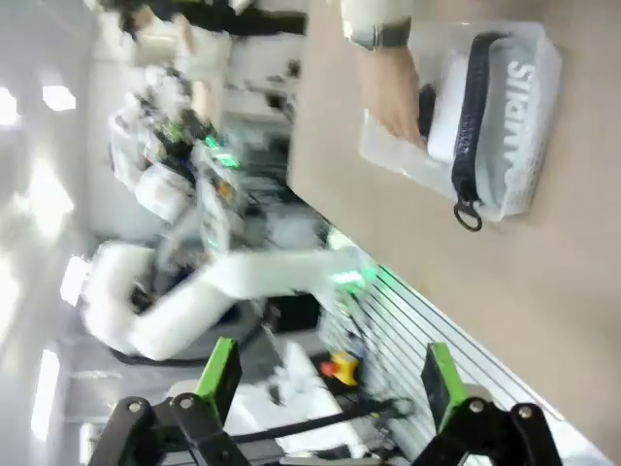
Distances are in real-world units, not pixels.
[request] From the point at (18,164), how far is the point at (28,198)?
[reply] 351 mm
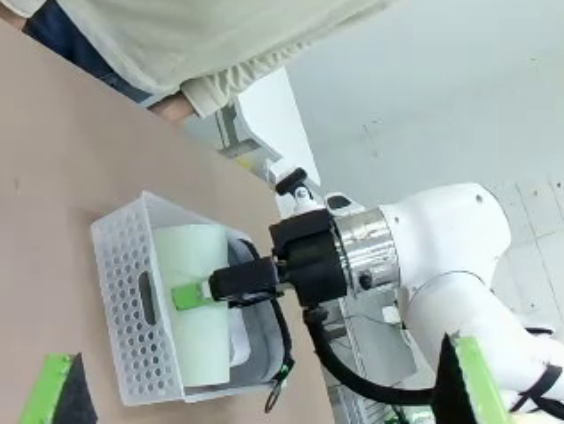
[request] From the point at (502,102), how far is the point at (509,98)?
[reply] 54 mm
